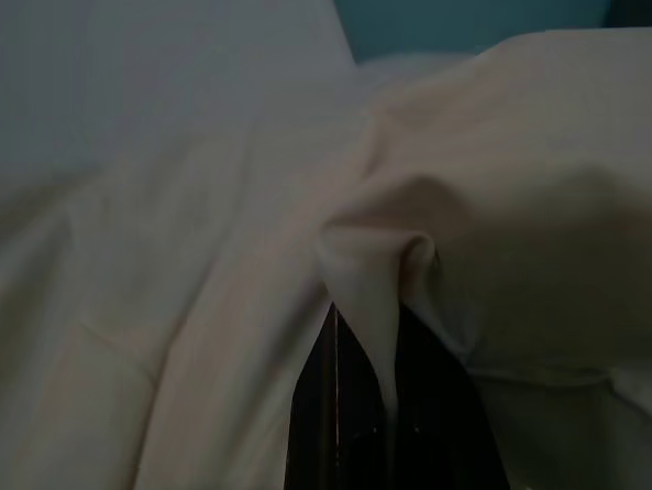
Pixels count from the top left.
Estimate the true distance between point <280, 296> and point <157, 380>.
38 millimetres

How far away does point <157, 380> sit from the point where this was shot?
106 millimetres

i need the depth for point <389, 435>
67 millimetres

